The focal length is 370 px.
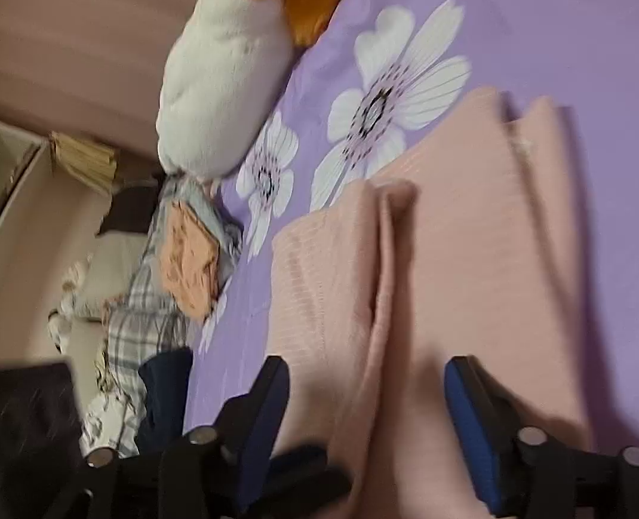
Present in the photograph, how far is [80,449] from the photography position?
0.134 meters

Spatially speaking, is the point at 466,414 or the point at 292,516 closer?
the point at 466,414

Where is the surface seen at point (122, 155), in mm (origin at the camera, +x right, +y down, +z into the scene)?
(-1060, -549, 1693)

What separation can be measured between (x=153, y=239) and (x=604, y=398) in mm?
1532

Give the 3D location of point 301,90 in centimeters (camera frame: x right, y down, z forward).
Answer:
(-2.9, -22.4, 45.0)

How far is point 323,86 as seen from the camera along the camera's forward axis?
1.411ft

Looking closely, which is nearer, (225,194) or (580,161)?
(580,161)

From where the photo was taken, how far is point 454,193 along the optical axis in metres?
0.160

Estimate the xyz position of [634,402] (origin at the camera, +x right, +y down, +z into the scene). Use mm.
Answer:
(92, 43, 72)

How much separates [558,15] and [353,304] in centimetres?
20.1

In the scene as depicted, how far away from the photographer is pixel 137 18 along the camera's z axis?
1.076m

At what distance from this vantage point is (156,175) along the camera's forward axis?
1.645 meters

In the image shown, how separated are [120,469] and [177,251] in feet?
2.509

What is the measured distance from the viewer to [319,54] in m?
0.411

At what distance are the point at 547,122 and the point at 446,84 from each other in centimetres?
12.4

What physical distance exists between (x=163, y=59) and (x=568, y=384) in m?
1.628

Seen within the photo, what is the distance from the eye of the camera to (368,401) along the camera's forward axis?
14.8 centimetres

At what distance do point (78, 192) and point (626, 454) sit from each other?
2.223 metres

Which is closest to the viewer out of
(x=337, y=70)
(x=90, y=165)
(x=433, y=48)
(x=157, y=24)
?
(x=433, y=48)

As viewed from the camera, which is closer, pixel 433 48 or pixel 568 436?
pixel 568 436

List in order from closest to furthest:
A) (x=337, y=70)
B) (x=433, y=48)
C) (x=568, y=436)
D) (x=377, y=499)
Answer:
(x=568, y=436), (x=377, y=499), (x=433, y=48), (x=337, y=70)

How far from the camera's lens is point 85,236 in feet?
5.340

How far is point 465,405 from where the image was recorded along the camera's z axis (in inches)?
3.56
